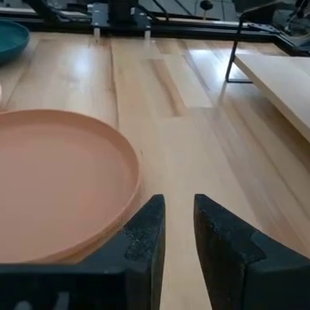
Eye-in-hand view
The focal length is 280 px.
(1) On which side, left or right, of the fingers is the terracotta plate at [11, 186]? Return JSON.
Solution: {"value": "left"}
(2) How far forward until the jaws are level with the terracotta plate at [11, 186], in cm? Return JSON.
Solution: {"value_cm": 12}
